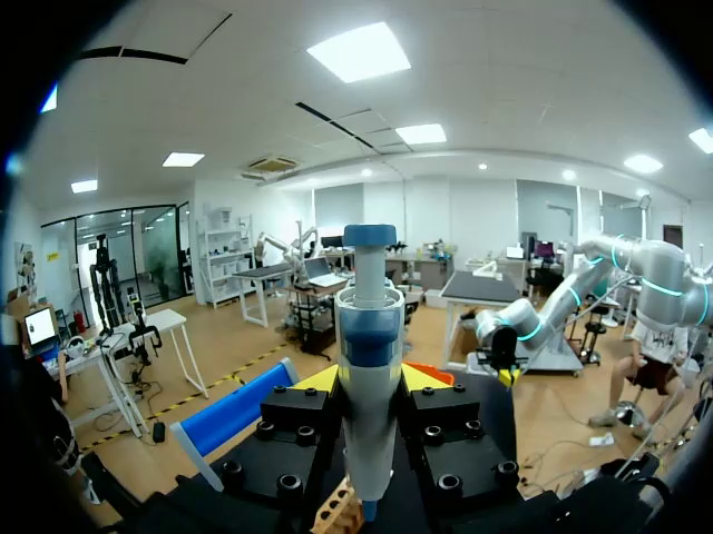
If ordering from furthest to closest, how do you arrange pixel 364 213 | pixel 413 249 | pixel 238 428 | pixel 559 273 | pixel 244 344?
pixel 364 213
pixel 413 249
pixel 559 273
pixel 244 344
pixel 238 428

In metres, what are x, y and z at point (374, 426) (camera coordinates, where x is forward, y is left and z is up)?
(0.086, -0.003, -0.062)

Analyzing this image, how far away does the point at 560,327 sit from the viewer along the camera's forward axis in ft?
1.940

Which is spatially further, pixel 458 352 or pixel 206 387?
pixel 458 352

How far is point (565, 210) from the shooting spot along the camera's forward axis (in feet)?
5.424

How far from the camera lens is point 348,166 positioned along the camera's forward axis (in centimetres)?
406.0

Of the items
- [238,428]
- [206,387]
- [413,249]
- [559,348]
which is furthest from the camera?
[413,249]

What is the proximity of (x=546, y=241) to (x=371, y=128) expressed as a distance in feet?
14.328

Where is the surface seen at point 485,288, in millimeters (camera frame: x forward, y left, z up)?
(2044, -1100, -94)

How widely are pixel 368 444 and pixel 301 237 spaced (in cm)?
336.1

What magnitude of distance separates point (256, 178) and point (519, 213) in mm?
5595

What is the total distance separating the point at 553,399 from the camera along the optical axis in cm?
132.4

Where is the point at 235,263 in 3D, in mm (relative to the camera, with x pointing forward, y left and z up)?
(4351, 2747, 325)

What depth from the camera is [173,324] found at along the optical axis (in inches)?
50.29

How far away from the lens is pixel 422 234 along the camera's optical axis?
525.4 cm

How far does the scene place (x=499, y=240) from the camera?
15.040ft

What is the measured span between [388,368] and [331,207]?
21.384ft

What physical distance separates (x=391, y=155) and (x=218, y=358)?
12.963 feet

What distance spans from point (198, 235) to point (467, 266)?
4.931m

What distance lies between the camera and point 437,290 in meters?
3.961

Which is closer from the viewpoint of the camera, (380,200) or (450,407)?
(450,407)

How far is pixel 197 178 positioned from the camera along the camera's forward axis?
3483mm

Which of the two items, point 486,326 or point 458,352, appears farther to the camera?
point 458,352
